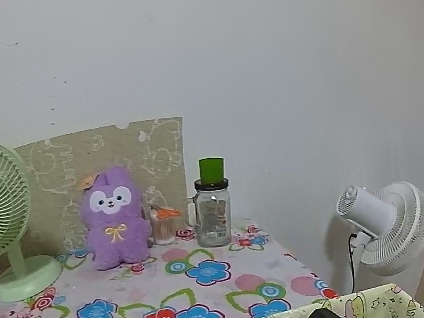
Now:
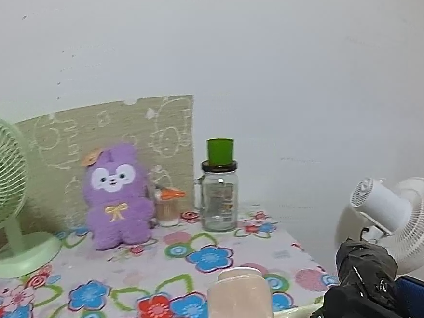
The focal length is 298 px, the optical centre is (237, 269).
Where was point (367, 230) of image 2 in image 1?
[354, 236]
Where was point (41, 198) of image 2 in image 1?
[40, 222]
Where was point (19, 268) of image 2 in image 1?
[23, 291]
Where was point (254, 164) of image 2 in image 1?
[243, 180]
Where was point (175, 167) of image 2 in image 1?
[168, 187]
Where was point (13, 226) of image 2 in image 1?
[15, 250]
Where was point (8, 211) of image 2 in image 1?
[12, 235]
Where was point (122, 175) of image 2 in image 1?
[119, 197]
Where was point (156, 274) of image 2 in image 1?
[158, 290]
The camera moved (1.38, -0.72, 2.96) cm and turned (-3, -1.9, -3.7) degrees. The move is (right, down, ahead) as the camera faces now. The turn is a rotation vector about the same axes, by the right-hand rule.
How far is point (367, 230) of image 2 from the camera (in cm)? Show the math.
Same point in image 1: (354, 236)
Lens distortion: too large to triangulate
Depth: about 75.0 cm
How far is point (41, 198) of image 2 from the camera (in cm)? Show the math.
Same point in image 1: (40, 222)
Lens distortion: too large to triangulate
Depth: about 57.9 cm
